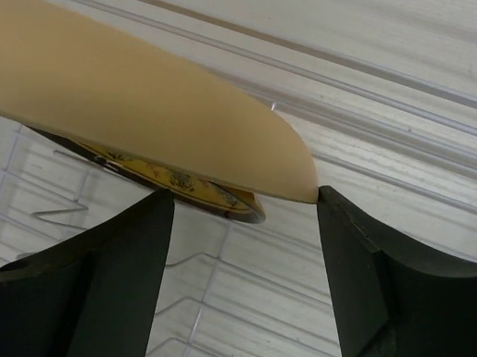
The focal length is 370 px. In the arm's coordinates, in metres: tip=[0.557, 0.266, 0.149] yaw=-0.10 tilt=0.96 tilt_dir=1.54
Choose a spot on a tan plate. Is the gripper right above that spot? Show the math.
Tan plate: pixel (44, 67)
Where the gripper would land: (267, 187)
Gap right in the picture ~ -0.025 m
Gap up in the picture ~ 0.029 m
Picture right, in the arm's axes = (cos(yaw), sin(yaw)) = (cos(-0.10), sin(-0.10)) = (0.995, -0.100)
Picture up, in the arm's axes = (-sin(yaw), cos(yaw)) = (0.100, 0.995)
Move = gap right * picture right + gap up * picture up = -0.025 * (0.995, -0.100) + 0.029 * (0.100, 0.995) = (-0.022, 0.031) m
Target = tip + move = (0.557, 0.266) + (-0.022, 0.031) = (0.535, 0.297) m
Distance to move = sqrt((-0.022)**2 + 0.031**2) = 0.038 m
Lined up (within 0.02 m)? 0.038 >= 0.02, so no
